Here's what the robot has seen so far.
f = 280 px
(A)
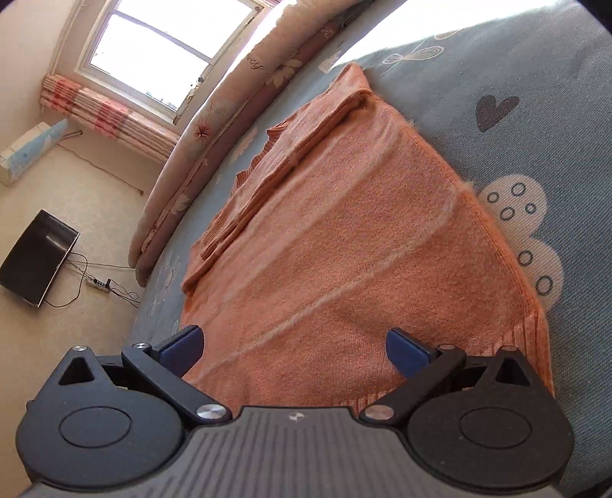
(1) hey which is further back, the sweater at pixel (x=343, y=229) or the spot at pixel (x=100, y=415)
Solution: sweater at pixel (x=343, y=229)
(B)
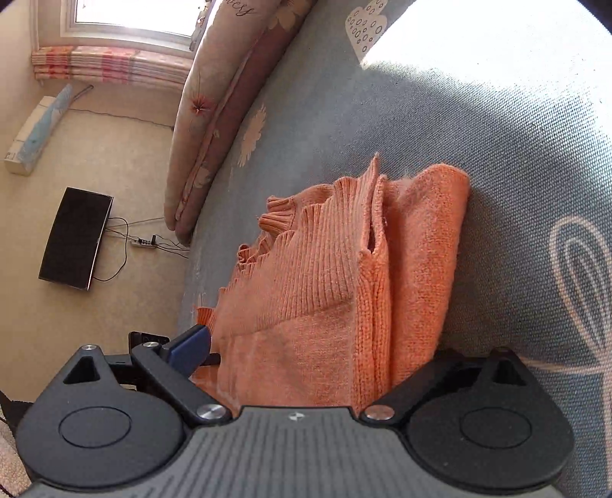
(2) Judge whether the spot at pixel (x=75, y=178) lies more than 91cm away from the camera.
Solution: Yep.
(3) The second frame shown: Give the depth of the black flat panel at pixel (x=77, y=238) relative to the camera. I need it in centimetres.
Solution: 159.6
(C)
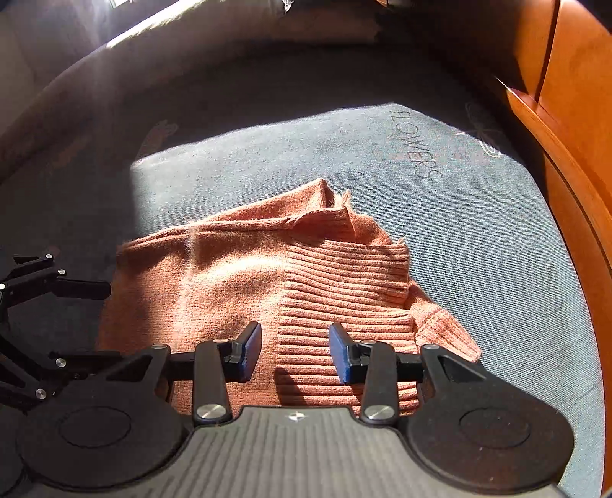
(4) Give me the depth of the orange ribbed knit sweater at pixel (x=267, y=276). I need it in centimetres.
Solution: 19.1
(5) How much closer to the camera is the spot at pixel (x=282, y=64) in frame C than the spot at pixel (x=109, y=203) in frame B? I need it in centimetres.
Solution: 130.4
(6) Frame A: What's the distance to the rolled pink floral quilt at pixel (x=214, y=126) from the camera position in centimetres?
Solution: 94.7
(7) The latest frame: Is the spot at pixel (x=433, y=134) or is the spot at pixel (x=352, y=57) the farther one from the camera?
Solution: spot at pixel (x=352, y=57)
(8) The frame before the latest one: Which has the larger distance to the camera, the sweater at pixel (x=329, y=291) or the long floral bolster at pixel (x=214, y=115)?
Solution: long floral bolster
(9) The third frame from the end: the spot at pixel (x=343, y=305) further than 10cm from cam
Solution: Yep.
